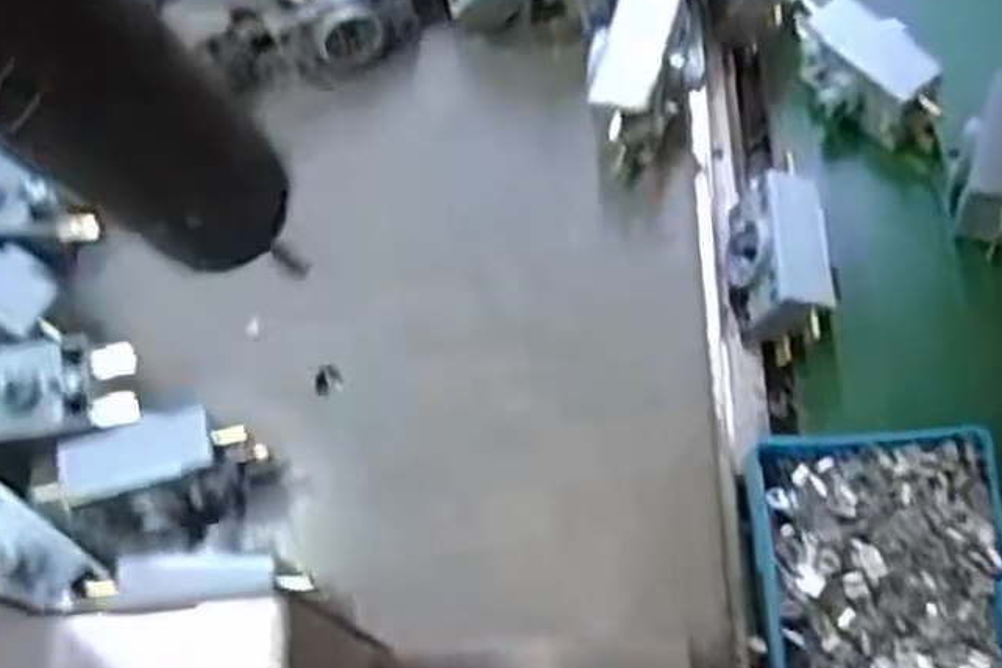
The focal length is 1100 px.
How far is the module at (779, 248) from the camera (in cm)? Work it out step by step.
Edges: (764, 169), (790, 343)
Real size ≈ 5.7 cm
Size in pixels = √((790 − 764)² + (343 − 169)²) = 176 px
Depth = focal length × real size ÷ size in pixels = 1100 × 5.7 ÷ 176 = 35.6 cm
